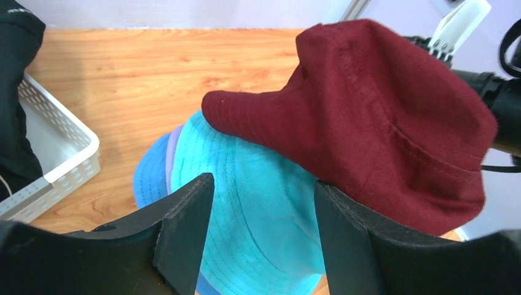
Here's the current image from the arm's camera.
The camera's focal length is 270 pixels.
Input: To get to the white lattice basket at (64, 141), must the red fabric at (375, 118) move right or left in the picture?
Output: left
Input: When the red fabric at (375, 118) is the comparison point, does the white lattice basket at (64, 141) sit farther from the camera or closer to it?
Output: farther
